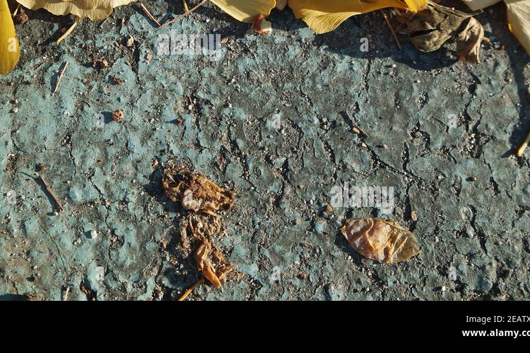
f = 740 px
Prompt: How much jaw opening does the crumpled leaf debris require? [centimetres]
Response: Around 2.0 centimetres.

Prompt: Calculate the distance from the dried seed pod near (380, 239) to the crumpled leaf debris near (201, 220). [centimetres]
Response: Around 6.4 centimetres.

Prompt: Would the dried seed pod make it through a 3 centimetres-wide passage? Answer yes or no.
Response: Yes.

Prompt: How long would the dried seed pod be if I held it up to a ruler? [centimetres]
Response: Around 2.9 centimetres.

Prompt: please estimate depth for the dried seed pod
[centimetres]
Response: Around 26.1 centimetres.

